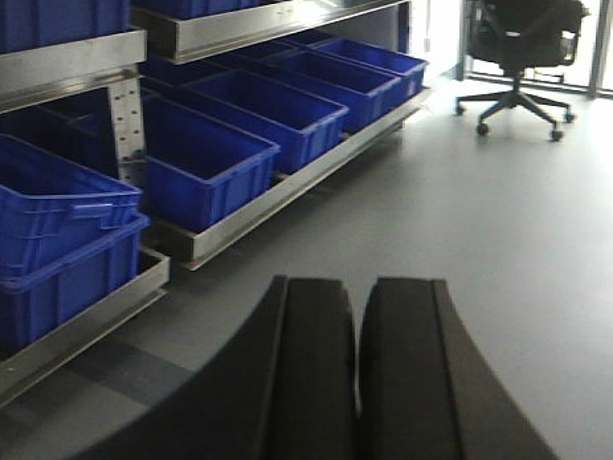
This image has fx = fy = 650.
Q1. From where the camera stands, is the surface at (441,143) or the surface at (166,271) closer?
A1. the surface at (166,271)

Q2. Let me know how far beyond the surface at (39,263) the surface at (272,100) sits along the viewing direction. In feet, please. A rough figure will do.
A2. roughly 4 ft

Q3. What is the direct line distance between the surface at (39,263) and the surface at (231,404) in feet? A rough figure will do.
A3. roughly 4 ft

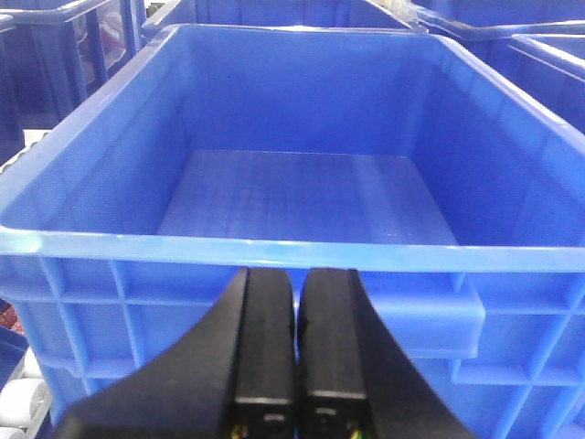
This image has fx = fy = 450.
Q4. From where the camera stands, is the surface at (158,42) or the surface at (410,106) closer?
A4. the surface at (158,42)

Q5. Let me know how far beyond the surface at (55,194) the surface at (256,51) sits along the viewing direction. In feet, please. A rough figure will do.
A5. roughly 1 ft

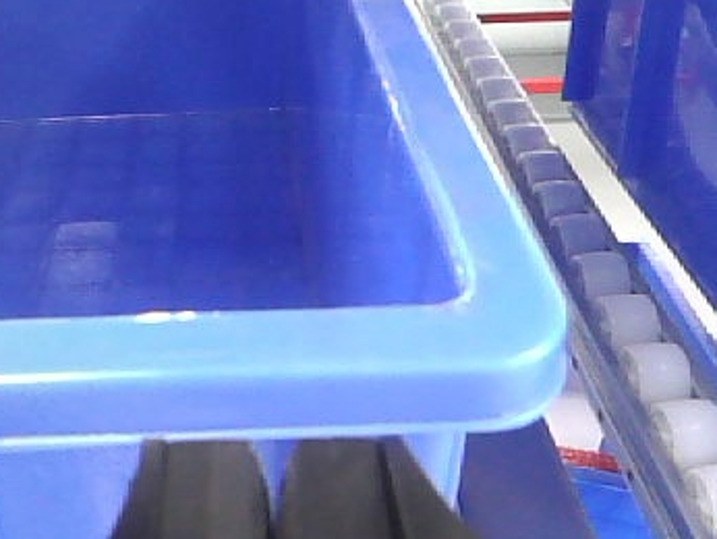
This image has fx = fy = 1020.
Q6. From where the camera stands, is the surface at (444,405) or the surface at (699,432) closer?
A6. the surface at (444,405)

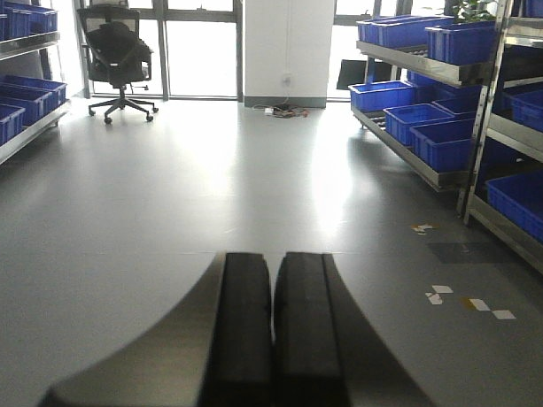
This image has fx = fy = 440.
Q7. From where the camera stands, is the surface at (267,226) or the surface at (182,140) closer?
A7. the surface at (267,226)

